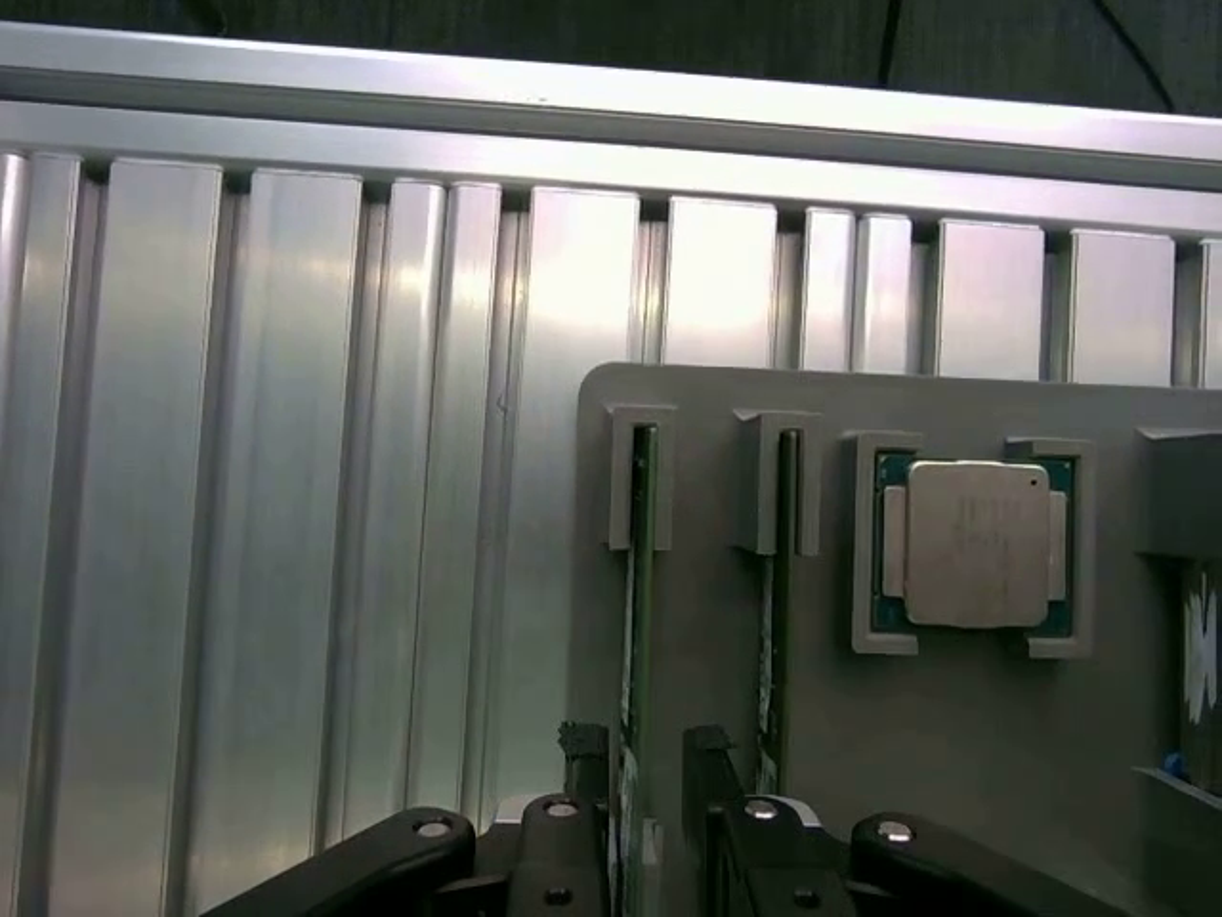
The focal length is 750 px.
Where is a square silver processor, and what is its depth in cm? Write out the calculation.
Pixel: (978, 533)
Endpoints: (976, 627), (979, 463)
Size in the image = √((979 − 976)² + (627 − 463)²) = 164 px
Physical size ≈ 4.2 cm
Depth = focal length × physical size ÷ size in the image = 750 × 4.2 ÷ 164 = 19.2 cm
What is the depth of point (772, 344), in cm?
21.7
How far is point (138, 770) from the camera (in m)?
0.207
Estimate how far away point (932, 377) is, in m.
0.210
